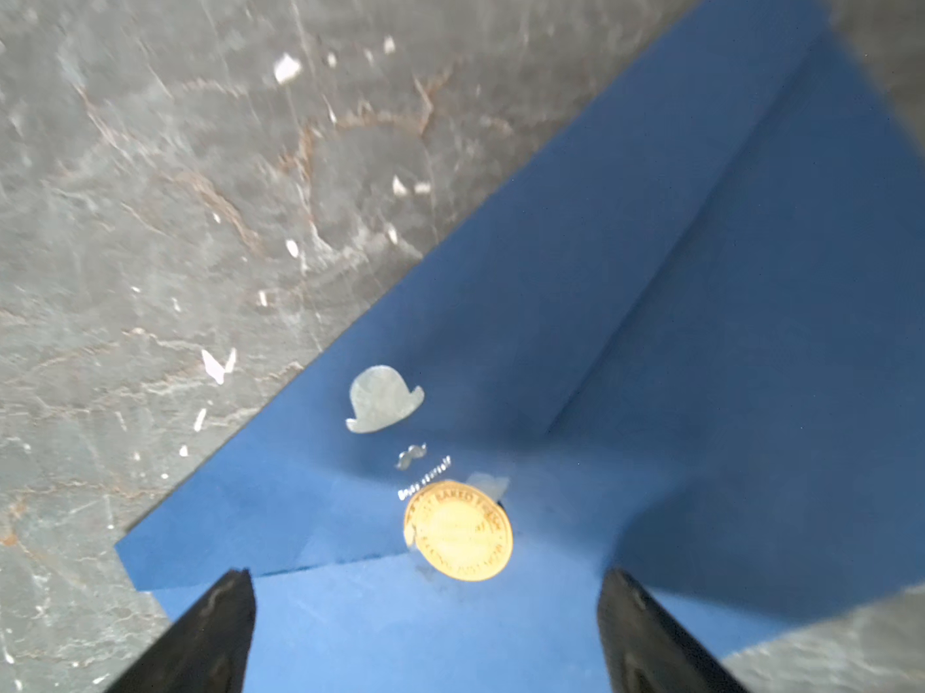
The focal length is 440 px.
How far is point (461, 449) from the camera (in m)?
0.11
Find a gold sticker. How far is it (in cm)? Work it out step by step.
Location: (457, 531)
Edge pixels: (416, 493), (504, 567)
Apparent size = sqrt((504 - 416)^2 + (567 - 493)^2) = 115 px
Real size ≈ 2.8 cm
Distance = focal length * real size / apparent size = 440 * 2.8 / 115 = 10.7 cm
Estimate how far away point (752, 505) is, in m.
0.09
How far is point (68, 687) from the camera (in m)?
0.18
